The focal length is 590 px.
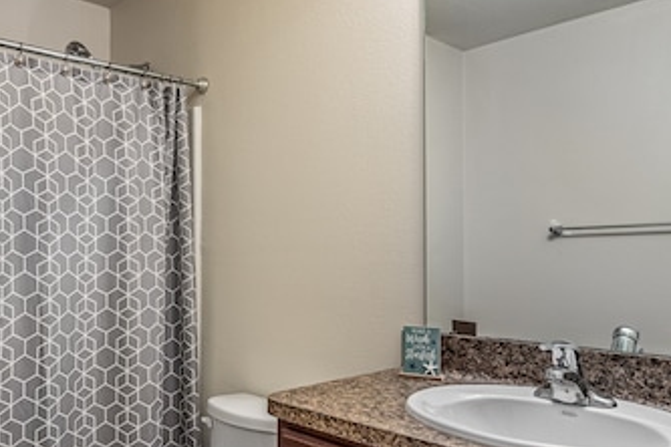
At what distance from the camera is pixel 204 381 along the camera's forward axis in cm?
226

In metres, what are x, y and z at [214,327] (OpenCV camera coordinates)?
(-0.47, 0.40, 2.23)

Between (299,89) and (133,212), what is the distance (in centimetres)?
72

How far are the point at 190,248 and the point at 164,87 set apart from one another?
62 cm

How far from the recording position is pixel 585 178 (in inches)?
57.7

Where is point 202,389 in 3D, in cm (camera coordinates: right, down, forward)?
(-53, 66, 226)

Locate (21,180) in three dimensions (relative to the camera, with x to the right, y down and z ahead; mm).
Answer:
(-1010, -141, 1778)

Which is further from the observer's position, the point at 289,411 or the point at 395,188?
the point at 395,188

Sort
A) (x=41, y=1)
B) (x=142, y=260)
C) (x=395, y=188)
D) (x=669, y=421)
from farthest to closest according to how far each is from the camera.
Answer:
(x=41, y=1) → (x=142, y=260) → (x=395, y=188) → (x=669, y=421)

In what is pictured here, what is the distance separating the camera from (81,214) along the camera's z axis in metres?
1.91

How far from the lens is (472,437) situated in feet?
3.30

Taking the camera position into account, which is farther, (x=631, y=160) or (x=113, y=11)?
(x=113, y=11)

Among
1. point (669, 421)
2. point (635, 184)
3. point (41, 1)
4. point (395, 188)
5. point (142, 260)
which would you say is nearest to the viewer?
point (669, 421)

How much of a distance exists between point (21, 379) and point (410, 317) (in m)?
1.22

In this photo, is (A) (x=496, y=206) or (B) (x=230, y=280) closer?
(A) (x=496, y=206)

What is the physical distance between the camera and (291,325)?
1954 millimetres

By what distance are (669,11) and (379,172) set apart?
0.73 m

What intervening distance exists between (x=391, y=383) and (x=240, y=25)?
1.40 m

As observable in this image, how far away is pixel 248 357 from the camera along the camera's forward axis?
2083 mm

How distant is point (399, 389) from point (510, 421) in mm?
240

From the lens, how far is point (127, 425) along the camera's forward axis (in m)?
1.98

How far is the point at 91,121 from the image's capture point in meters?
1.96

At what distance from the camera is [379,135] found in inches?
69.2
